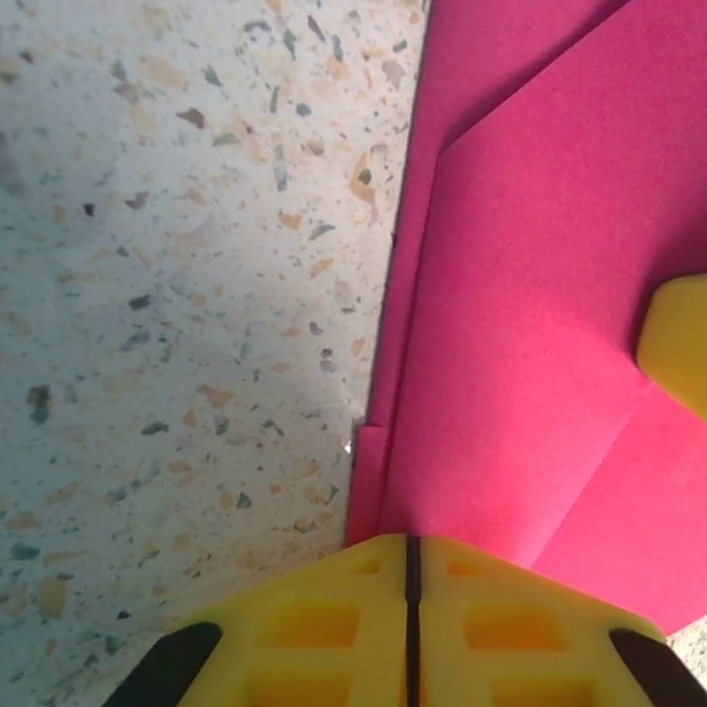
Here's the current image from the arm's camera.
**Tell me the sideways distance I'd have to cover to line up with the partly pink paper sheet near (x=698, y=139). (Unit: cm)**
Right 4.2 centimetres.

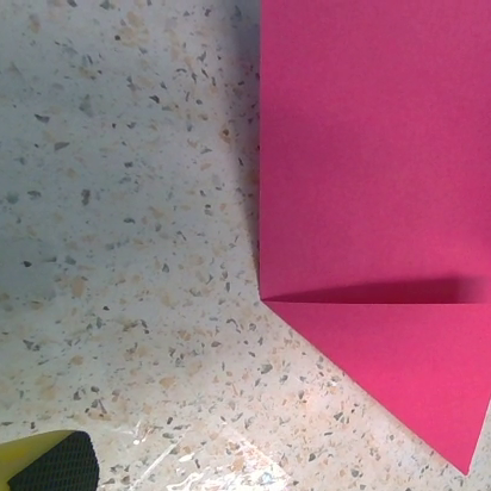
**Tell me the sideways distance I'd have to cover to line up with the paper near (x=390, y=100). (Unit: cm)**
Right 2.3 centimetres.

